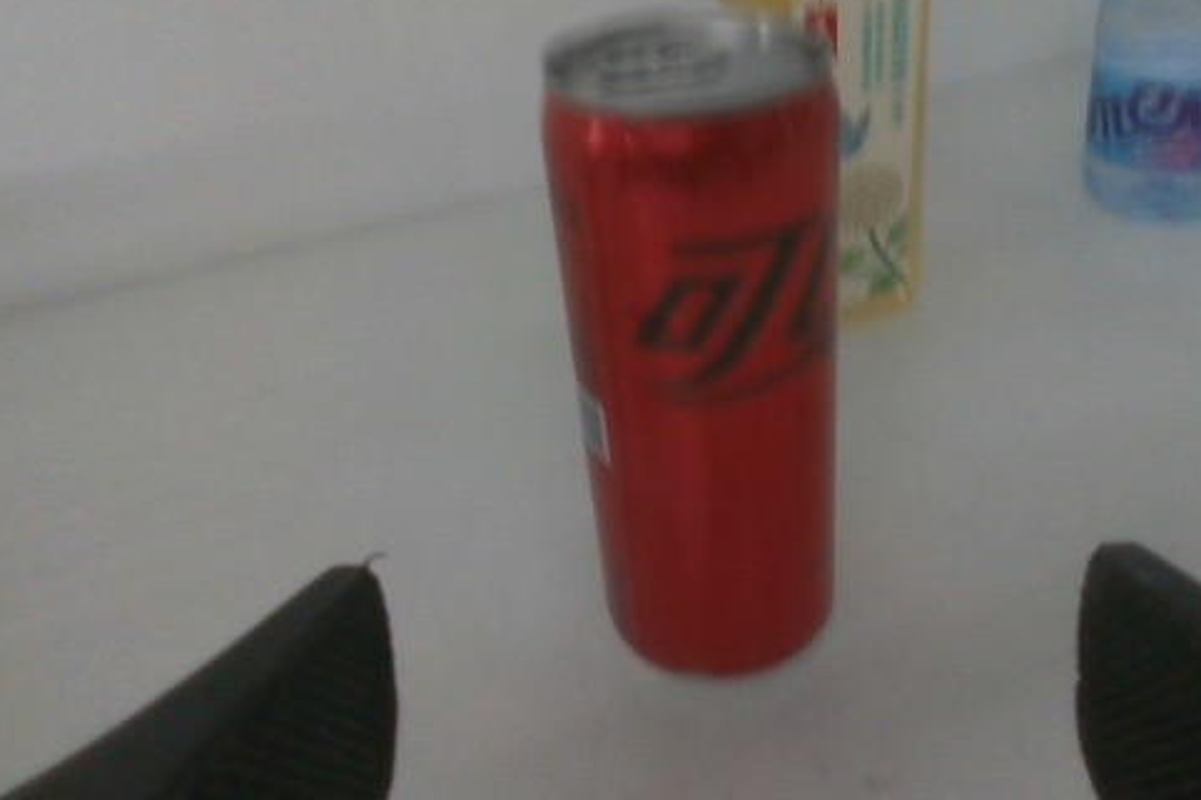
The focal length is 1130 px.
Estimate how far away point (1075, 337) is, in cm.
38.8
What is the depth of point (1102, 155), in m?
0.451
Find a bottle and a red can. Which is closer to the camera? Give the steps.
Bottle: pixel (1187, 16), depth ≈ 40.6 cm
Red can: pixel (688, 98), depth ≈ 19.0 cm
Depths: 19.0 < 40.6
Closer to the camera: red can
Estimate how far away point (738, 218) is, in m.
0.194
